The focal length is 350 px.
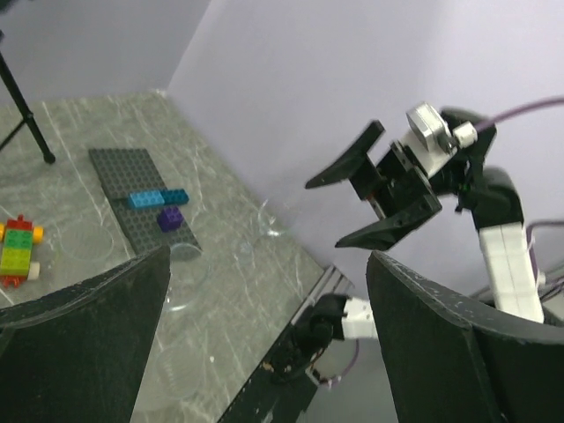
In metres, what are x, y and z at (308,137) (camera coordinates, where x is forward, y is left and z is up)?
(0.877, -0.071, 0.192)

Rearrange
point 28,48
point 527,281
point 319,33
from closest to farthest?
point 527,281 < point 28,48 < point 319,33

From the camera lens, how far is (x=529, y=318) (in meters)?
0.490

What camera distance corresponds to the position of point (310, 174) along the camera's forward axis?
0.913 meters

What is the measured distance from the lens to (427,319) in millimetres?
86

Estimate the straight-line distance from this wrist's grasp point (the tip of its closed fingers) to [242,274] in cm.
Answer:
63.3

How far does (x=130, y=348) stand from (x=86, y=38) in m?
0.790

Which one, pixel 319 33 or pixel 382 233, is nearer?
pixel 382 233

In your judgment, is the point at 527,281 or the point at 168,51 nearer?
the point at 527,281

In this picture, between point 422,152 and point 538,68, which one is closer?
point 422,152

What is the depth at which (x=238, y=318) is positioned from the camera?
0.690m

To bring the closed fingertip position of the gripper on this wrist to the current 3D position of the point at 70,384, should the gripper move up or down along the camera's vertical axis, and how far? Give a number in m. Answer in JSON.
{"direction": "down", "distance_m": 0.022}

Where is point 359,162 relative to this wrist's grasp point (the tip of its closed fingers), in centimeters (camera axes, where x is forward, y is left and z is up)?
(31.2, -11.1, 8.6)

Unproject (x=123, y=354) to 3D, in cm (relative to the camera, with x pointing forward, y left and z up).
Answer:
(10.7, 4.9, -4.4)

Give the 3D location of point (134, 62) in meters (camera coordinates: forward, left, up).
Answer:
(0.841, 0.360, 0.373)

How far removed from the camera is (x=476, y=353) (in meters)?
0.064

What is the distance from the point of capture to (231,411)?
570mm

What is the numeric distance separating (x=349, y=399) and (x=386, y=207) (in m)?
0.484

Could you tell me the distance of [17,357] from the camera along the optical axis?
0.064m

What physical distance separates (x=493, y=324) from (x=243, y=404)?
610 millimetres

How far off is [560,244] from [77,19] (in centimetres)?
108.4

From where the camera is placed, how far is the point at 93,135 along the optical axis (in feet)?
2.464

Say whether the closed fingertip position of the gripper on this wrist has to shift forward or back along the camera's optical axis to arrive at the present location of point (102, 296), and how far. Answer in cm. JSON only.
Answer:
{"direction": "back", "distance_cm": 5.6}

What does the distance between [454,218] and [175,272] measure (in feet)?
2.060

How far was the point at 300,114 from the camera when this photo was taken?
2.840ft

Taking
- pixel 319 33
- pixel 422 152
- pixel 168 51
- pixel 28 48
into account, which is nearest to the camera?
pixel 422 152

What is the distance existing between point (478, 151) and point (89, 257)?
61.3 cm
